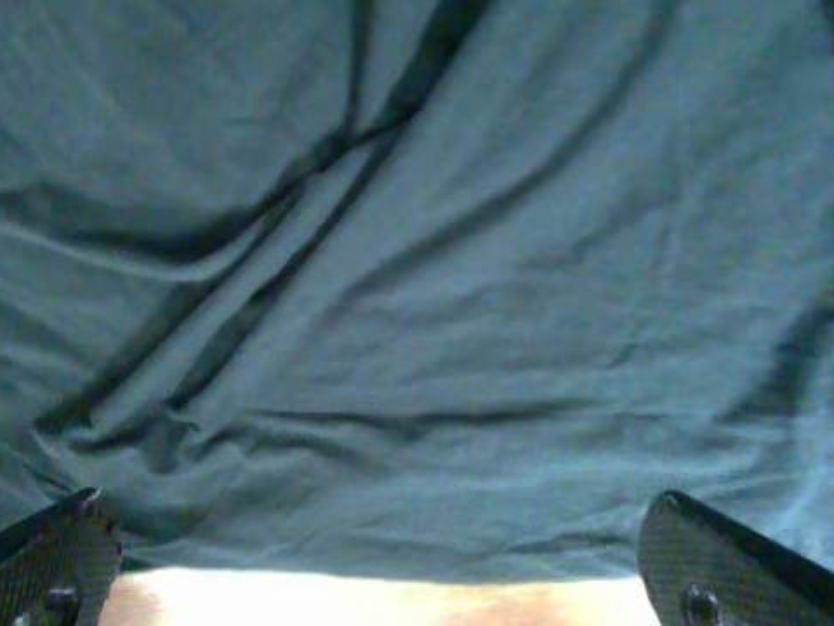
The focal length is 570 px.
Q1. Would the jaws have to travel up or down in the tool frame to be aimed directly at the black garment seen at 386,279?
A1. down

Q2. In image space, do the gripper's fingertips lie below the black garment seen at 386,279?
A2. yes

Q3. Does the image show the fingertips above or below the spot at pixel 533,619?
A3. above

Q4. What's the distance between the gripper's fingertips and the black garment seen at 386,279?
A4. about 181 millimeters

